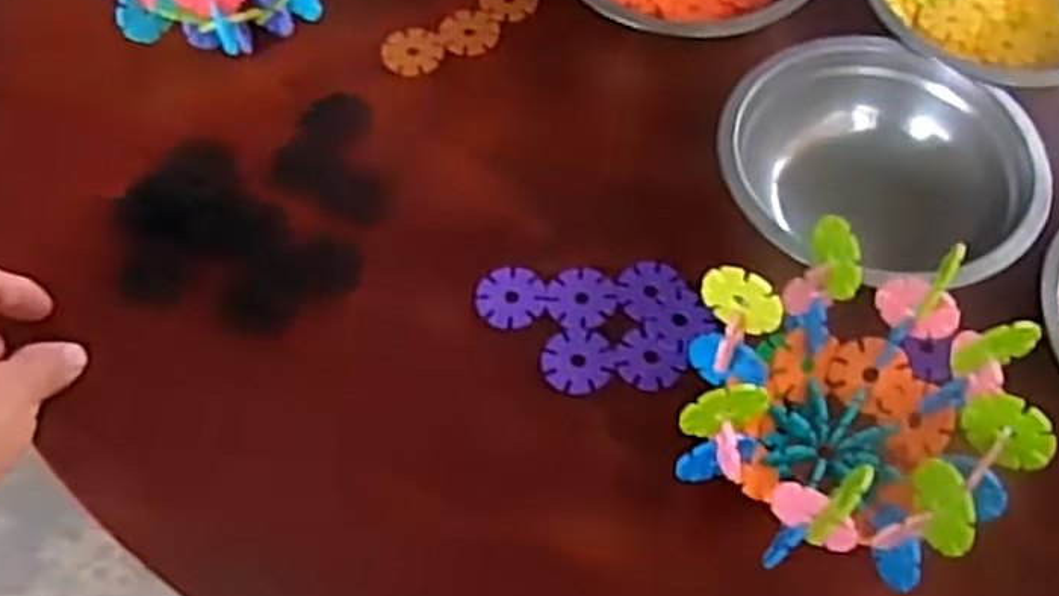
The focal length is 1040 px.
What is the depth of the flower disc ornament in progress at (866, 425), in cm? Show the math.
Edge pixels: (679, 428), (1054, 428)
True size ≈ 14.0 cm
Size in pixels = 1054 − 679 = 375 px
Depth = focal length × true size ÷ size in pixels = 1040 × 14.0 ÷ 375 = 38.8 cm
